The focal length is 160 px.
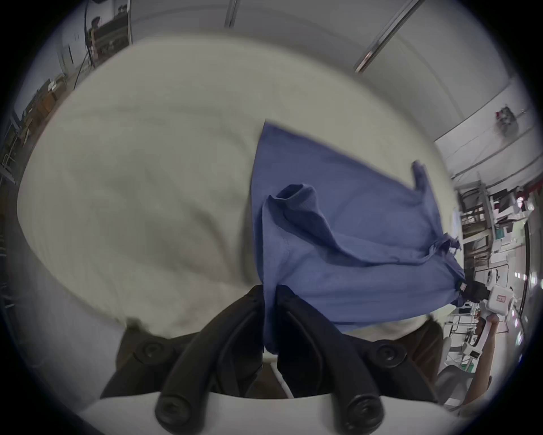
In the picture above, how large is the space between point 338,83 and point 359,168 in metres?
0.372

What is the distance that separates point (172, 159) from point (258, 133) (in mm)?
125

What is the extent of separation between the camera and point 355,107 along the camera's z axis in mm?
330

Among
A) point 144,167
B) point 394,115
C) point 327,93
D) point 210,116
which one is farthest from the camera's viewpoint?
point 394,115

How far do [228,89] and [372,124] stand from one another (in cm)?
36.6

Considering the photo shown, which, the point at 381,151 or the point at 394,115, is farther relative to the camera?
the point at 394,115

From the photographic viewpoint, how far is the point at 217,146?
0.190 m

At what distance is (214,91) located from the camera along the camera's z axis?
0.215 meters

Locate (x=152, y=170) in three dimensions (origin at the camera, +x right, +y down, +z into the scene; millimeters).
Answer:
(-148, -60, 158)

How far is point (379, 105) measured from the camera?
419 mm

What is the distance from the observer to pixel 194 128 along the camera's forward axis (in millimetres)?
187

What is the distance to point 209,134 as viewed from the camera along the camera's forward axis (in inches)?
7.52

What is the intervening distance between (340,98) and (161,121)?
0.414 meters

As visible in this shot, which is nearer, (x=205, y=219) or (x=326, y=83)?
(x=205, y=219)

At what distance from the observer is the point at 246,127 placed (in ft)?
0.688

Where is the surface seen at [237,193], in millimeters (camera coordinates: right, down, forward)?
(-41, -30, 186)

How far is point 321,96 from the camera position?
296 millimetres

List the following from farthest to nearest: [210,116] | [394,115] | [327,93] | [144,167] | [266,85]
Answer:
[394,115]
[327,93]
[266,85]
[210,116]
[144,167]

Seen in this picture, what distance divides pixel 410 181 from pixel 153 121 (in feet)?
1.887

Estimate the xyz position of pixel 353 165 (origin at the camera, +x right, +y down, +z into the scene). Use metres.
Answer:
(0.131, -0.084, 0.226)

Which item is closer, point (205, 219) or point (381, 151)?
point (205, 219)

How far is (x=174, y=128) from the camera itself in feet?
0.583

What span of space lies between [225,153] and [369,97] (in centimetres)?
59.6
